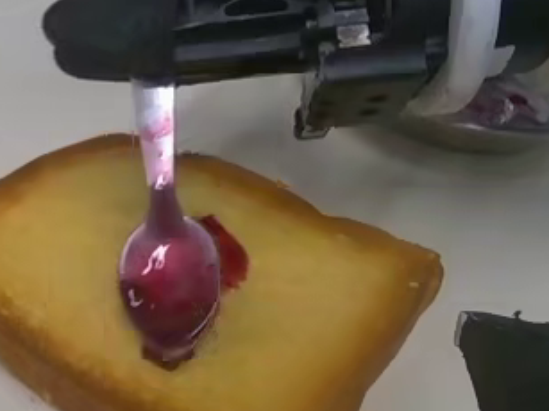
### How far off is the spot at column 186, row 29 from the spot at column 324, row 345, in centimetres? Number only.
9.4

### Please report the distance between the lens and the spot at column 324, row 345. (Unit: centimetres) Number only.
19.8

### Along the viewing direction, how far away is the spot at column 124, row 260, in centimetres? Number only.
18.1

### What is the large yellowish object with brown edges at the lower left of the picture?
a slice of bread

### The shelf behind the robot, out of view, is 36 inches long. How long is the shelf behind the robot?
The shelf behind the robot is 36 inches long.

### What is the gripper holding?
a spoon

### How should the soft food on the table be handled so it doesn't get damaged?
press lightly to avoid tearing it

### Give me the range from the camera to the spoon at column 168, row 247. (Unit: centimetres) Number only.
17.5

